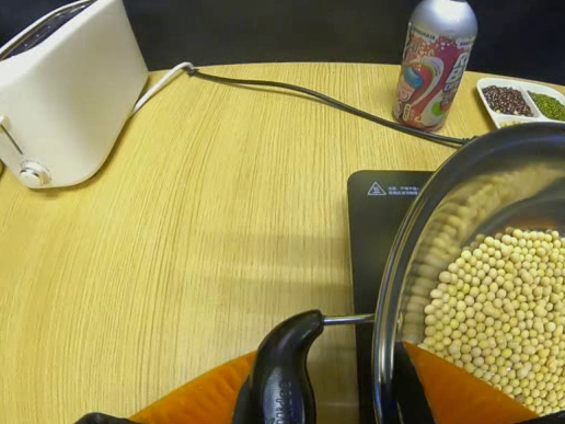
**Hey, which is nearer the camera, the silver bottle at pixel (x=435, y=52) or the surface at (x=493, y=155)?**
surface at (x=493, y=155)

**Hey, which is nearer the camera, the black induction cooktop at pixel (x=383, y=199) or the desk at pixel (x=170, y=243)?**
black induction cooktop

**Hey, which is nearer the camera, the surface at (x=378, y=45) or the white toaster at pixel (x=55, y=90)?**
white toaster at pixel (x=55, y=90)

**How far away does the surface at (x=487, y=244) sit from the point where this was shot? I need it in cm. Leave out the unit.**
19.0

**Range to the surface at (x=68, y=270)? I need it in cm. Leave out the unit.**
27.0

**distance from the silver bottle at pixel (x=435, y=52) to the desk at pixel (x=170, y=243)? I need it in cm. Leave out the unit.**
28.4

